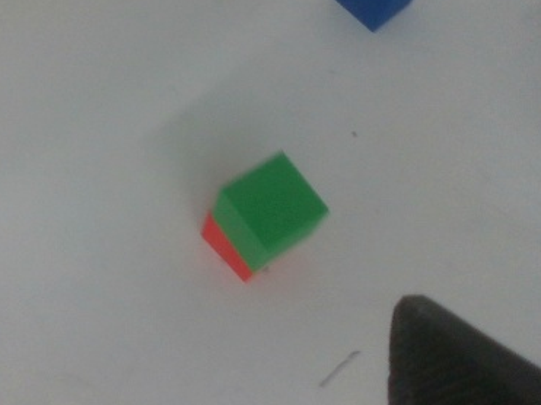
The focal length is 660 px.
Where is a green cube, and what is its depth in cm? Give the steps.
Position in the image: (269, 210)
Edges: (243, 175), (293, 245)
Span in pixels = sqrt((293 - 243)**2 + (245 - 175)**2) = 86 px
True span ~ 5.4 cm
Distance from the camera = focal length * true span / span in pixels = 660 * 5.4 / 86 = 41.4 cm
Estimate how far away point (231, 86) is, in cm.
56.5
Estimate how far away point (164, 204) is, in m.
0.515
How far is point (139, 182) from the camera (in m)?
0.522
